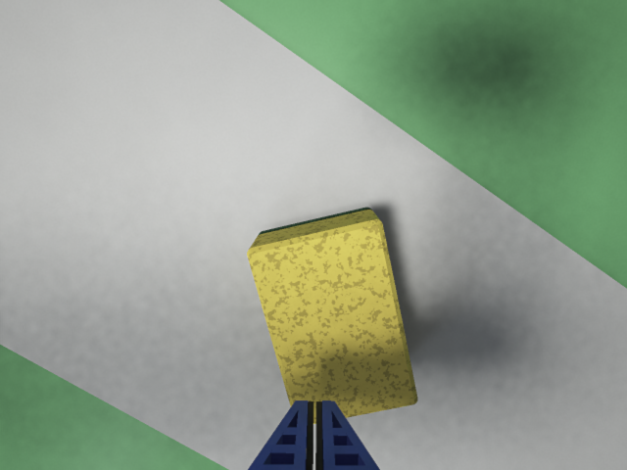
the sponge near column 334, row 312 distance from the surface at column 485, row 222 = 0.086 metres
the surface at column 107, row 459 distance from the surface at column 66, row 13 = 0.230 metres
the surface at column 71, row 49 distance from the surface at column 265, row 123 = 0.090 metres
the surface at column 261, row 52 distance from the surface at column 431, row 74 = 0.076 metres
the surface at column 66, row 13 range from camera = 0.169 metres
